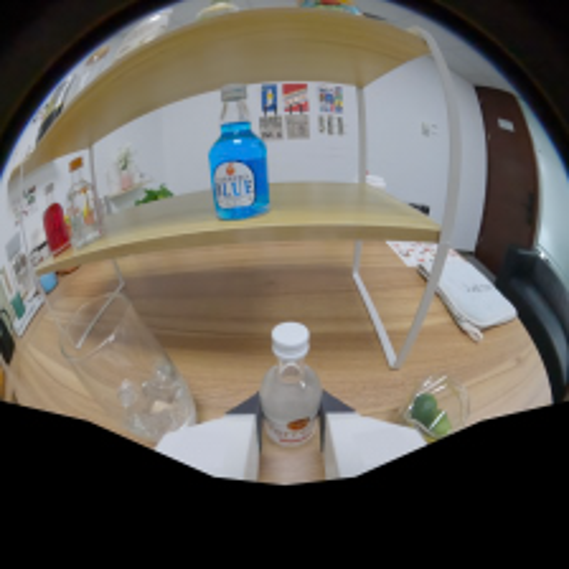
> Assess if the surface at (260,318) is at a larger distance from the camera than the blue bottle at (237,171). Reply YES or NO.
YES.
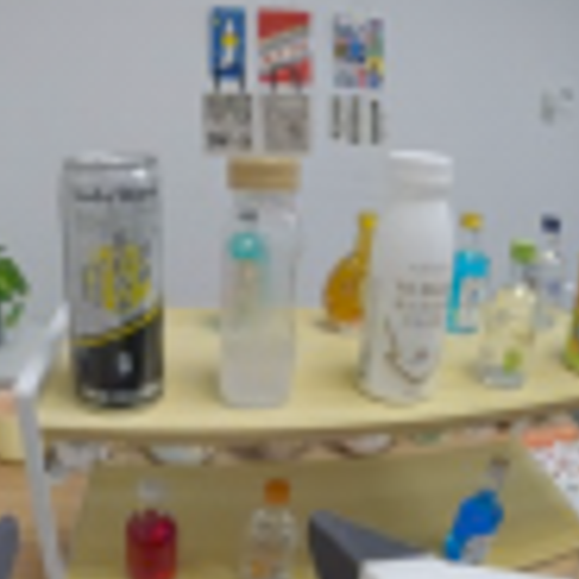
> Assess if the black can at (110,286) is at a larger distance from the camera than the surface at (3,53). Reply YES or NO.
NO.
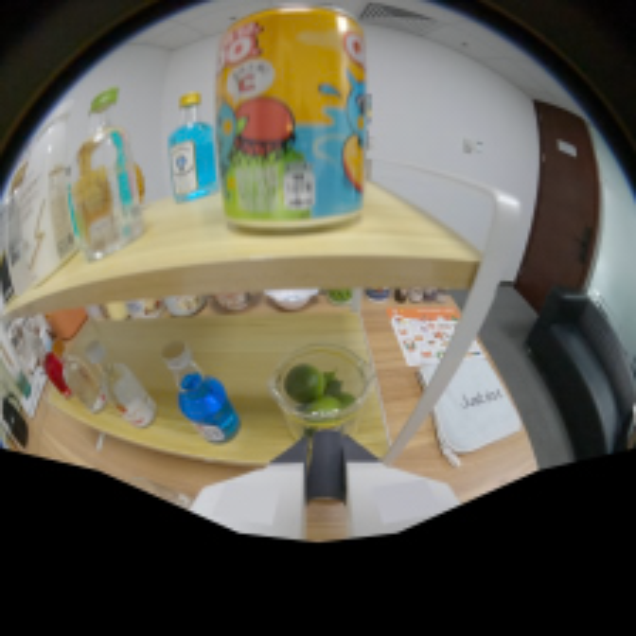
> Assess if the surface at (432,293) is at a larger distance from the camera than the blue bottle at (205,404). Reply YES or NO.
YES.
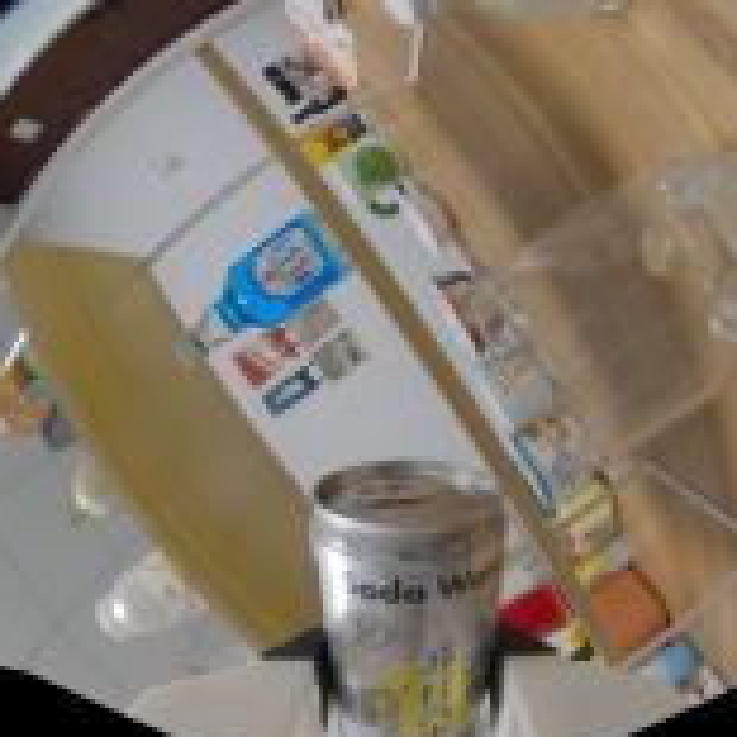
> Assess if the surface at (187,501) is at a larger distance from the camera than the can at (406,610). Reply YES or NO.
YES.
